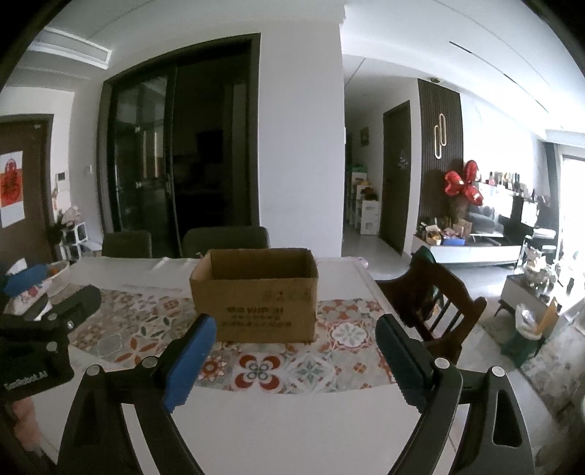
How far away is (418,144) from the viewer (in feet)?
7.007

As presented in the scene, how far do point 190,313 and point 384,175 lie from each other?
354.4 cm

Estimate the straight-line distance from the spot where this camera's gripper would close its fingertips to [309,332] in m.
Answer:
0.315

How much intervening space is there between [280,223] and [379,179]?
262.0cm

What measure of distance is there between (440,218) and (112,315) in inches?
117.69

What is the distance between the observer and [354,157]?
173.61 inches

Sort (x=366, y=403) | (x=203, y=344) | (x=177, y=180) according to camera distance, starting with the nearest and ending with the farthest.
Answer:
1. (x=203, y=344)
2. (x=366, y=403)
3. (x=177, y=180)

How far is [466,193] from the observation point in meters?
1.961

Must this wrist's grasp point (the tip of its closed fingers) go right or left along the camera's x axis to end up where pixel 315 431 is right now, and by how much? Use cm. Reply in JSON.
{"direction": "right", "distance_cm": 2.7}

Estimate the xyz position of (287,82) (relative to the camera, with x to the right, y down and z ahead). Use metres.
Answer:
(-0.061, -1.169, 1.234)

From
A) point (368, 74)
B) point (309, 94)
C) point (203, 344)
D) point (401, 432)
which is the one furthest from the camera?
point (368, 74)

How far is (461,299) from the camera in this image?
46.9cm

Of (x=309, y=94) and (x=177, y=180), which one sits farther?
(x=177, y=180)

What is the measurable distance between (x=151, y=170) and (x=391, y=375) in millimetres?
2042

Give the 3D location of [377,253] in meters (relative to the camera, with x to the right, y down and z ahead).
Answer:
(1.107, 0.031, 2.949)

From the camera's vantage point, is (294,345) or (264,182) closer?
(294,345)

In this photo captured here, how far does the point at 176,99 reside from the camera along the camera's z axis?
1339 mm

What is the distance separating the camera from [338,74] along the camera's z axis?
1.216m

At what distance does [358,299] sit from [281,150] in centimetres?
119.2

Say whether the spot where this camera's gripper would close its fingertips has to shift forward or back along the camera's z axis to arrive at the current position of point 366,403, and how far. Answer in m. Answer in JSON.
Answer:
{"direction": "forward", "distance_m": 0.156}

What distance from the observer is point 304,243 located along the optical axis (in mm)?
1658

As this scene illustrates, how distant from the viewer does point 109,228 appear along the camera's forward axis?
62.41 inches

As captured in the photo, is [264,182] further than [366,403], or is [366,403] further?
[264,182]

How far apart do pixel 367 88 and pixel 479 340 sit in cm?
328.6

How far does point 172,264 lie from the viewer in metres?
0.795

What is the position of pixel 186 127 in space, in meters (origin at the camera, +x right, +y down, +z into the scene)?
(-0.876, -0.991, 1.453)

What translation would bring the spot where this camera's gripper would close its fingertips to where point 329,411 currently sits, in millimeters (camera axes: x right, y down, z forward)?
(50, 206, 148)
